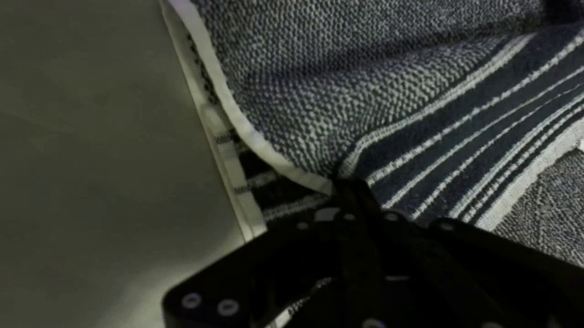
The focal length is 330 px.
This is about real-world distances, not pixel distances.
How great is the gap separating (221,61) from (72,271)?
12.2 cm

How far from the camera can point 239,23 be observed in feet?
0.542

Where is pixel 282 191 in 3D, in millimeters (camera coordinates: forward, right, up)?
(173, -5, -13)

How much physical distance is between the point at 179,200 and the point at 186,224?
0.013 metres

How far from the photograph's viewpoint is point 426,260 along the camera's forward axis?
0.309ft

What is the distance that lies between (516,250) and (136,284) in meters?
0.163

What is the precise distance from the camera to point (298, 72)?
6.86 inches

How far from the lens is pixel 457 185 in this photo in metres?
0.202

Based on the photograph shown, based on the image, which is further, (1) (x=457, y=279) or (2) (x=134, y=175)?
(2) (x=134, y=175)

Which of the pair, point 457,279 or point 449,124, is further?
point 449,124

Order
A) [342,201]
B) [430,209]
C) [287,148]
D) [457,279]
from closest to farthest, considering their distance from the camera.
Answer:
1. [457,279]
2. [342,201]
3. [287,148]
4. [430,209]

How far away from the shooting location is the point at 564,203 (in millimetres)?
230

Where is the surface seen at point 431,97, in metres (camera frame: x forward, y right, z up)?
(0.183, 0.077, 0.037)

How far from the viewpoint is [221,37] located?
6.39 inches

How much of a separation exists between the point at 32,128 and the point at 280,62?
119mm

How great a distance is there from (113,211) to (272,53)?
0.362 ft

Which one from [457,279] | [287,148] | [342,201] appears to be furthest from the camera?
[287,148]

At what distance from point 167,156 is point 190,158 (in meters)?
0.011

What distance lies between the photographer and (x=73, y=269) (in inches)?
6.20

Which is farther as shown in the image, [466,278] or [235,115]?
[235,115]

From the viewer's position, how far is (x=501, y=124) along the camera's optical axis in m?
0.205

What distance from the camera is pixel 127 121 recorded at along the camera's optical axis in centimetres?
16.3

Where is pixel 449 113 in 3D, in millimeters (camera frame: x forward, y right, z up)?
(188, 89, 30)
